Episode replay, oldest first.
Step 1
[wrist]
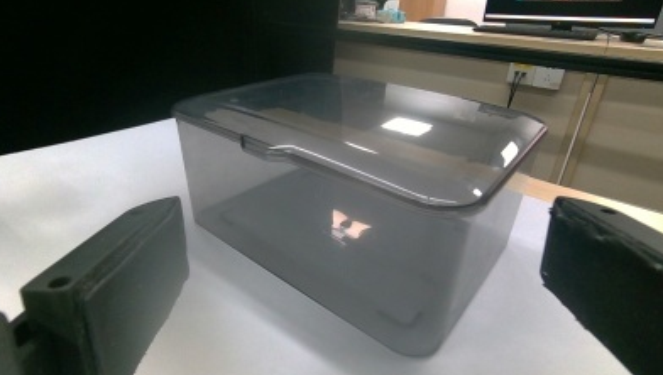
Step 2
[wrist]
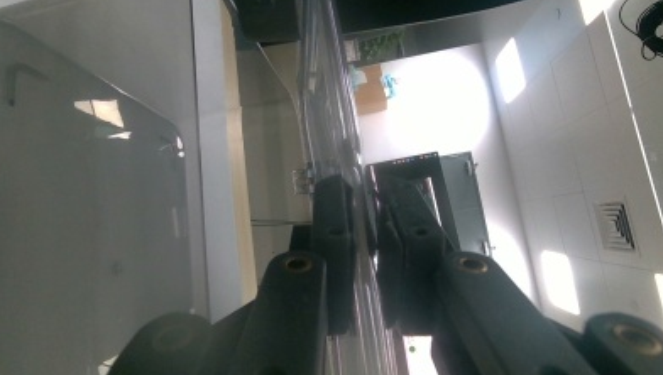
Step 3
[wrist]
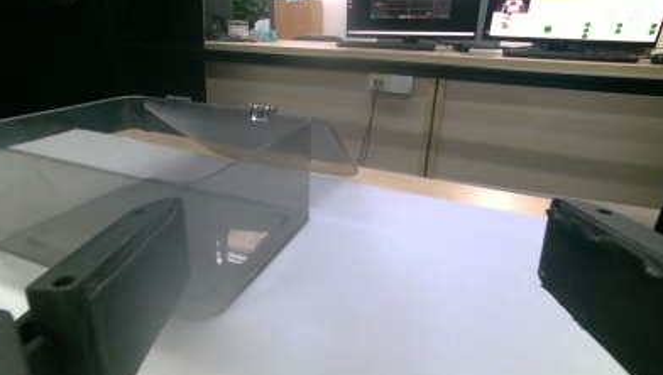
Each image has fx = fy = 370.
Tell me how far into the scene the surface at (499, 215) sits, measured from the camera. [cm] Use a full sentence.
In this image, the depth of the surface at (499, 215) is roughly 36.7 cm.
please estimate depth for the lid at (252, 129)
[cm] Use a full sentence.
From where the picture was taken, the lid at (252, 129) is about 36.1 cm away.
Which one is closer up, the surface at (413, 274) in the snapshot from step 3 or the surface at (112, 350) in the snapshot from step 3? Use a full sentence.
Between the surface at (413, 274) in the snapshot from step 3 and the surface at (112, 350) in the snapshot from step 3, the one that comes first in depth is the surface at (112, 350) in the snapshot from step 3.
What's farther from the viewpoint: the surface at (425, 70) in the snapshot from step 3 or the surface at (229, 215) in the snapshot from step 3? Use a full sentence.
Comparing the surface at (229, 215) in the snapshot from step 3 and the surface at (425, 70) in the snapshot from step 3, the more distant object is the surface at (425, 70) in the snapshot from step 3.
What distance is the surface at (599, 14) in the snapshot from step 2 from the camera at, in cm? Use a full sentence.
The distance from the camera to the surface at (599, 14) in the snapshot from step 2 is 260.0 cm.
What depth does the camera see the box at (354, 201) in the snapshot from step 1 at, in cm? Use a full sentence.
The depth of the box at (354, 201) in the snapshot from step 1 is 18.5 cm.
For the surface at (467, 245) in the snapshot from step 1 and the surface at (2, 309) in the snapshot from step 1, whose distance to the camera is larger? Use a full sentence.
Given the surface at (467, 245) in the snapshot from step 1 and the surface at (2, 309) in the snapshot from step 1, the farther one from the lens is the surface at (2, 309) in the snapshot from step 1.
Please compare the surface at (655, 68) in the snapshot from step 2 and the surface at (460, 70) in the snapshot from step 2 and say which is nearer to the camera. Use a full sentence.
Between the surface at (655, 68) in the snapshot from step 2 and the surface at (460, 70) in the snapshot from step 2, the one that comes first in depth is the surface at (655, 68) in the snapshot from step 2.
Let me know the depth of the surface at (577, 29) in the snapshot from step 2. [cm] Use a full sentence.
As far as I can tell, the surface at (577, 29) in the snapshot from step 2 is 283.3 cm from the camera.
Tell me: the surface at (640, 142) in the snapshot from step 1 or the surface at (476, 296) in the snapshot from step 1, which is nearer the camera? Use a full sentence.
Checking the surface at (640, 142) in the snapshot from step 1 against the surface at (476, 296) in the snapshot from step 1, the one with less depth is the surface at (476, 296) in the snapshot from step 1.
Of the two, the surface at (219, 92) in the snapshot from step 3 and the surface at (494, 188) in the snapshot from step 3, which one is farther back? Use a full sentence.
Of the surface at (219, 92) in the snapshot from step 3 and the surface at (494, 188) in the snapshot from step 3, the camera is farther from the surface at (219, 92) in the snapshot from step 3.
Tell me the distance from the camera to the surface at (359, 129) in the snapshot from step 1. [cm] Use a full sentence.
Seen from the camera, the surface at (359, 129) in the snapshot from step 1 lies at a depth of 22.6 cm.
